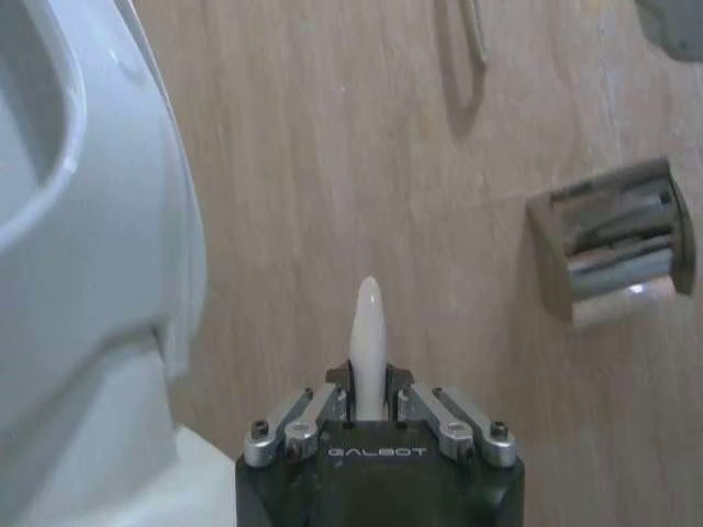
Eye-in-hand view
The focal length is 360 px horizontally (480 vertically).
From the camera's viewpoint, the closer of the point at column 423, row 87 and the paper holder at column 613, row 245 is the paper holder at column 613, row 245.
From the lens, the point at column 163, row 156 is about 26.6 centimeters away.
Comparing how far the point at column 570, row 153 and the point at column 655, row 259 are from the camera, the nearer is the point at column 655, row 259.
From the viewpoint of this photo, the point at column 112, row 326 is 23.1 centimeters away.
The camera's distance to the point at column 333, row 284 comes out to 56.2 centimeters.
